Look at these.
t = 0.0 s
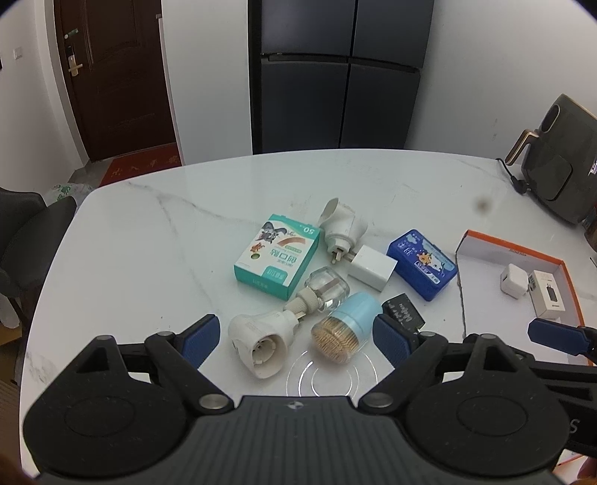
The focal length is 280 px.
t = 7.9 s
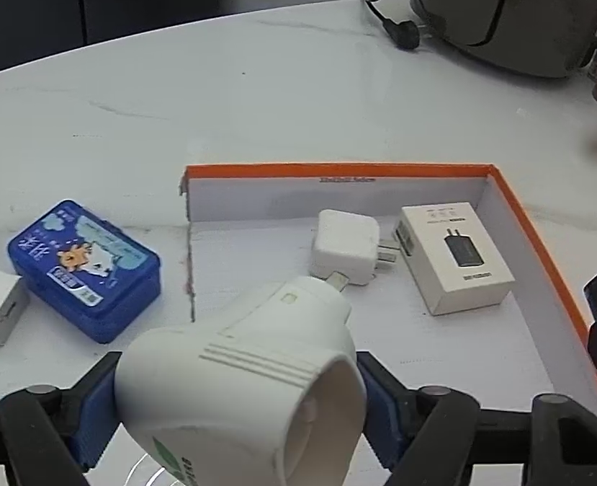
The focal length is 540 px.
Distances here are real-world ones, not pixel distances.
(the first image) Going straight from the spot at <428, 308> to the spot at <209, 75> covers 1143 millimetres.
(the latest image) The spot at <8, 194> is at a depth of 373 millimetres.
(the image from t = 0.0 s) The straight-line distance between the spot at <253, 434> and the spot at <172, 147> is 2250 millimetres.
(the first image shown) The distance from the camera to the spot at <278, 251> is 328 millimetres.
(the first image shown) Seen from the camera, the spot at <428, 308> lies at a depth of 320 millimetres.
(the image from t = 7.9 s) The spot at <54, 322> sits 303 millimetres from the camera.
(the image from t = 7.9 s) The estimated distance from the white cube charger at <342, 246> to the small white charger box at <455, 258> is 76 millimetres.
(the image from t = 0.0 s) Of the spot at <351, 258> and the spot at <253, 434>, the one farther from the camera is the spot at <351, 258>.
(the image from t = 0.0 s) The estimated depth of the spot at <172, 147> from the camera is 1889 millimetres.
